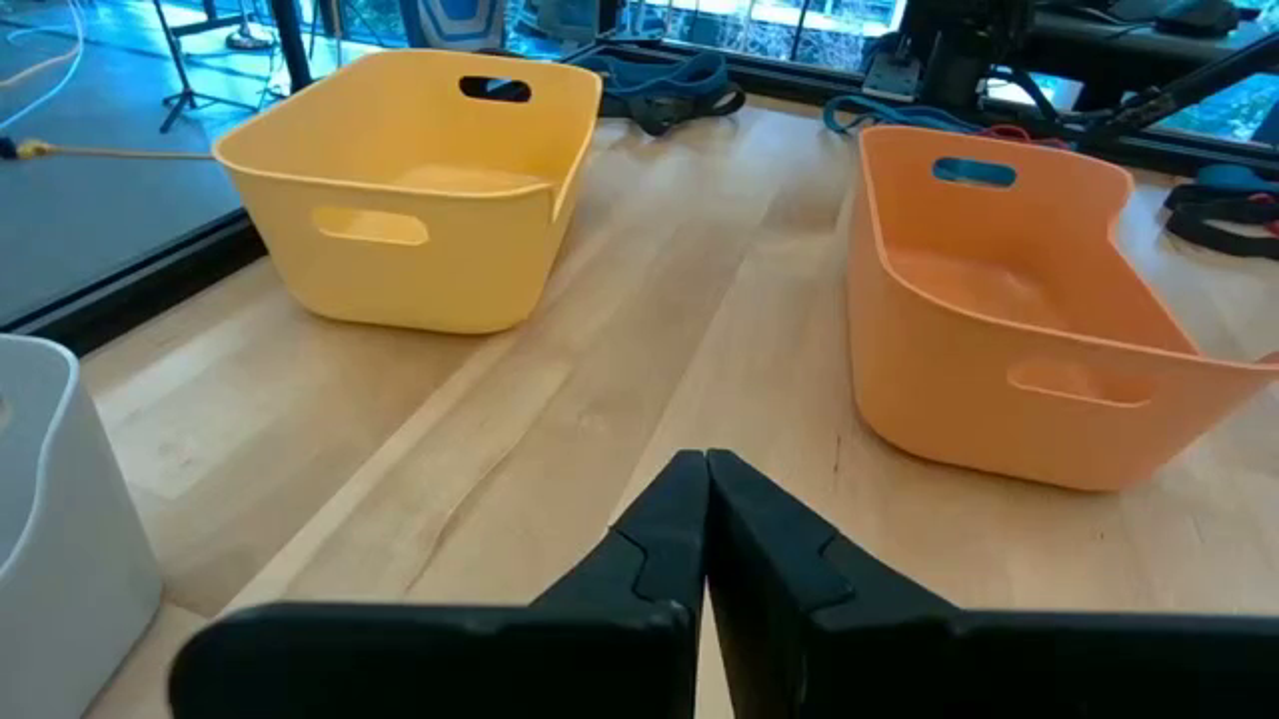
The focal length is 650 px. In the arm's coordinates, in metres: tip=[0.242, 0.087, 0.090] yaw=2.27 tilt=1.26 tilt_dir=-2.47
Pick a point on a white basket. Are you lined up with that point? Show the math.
White basket: pixel (76, 562)
Spot straight below the gripper: below the picture
Error right in the picture ≈ -0.135 m
Error up in the picture ≈ 0.013 m
Picture right, in the arm's axes = (cos(yaw), sin(yaw)) = (cos(2.27), sin(2.27)) = (-0.644, 0.765)
Picture up, in the arm's axes = (-sin(yaw), cos(yaw)) = (-0.765, -0.644)
Move = error right × picture right + error up × picture up = -0.135 × (-0.644, 0.765) + 0.013 × (-0.765, -0.644) = (0.077, -0.112) m
New position = tip + move = (0.242, 0.087) + (0.077, -0.112) = (0.319, -0.025) m
Distance to move = √(0.077² + (-0.112)²) = 0.136 m
Lined up (within 0.02 m)? 0.136 ≥ 0.02, so no
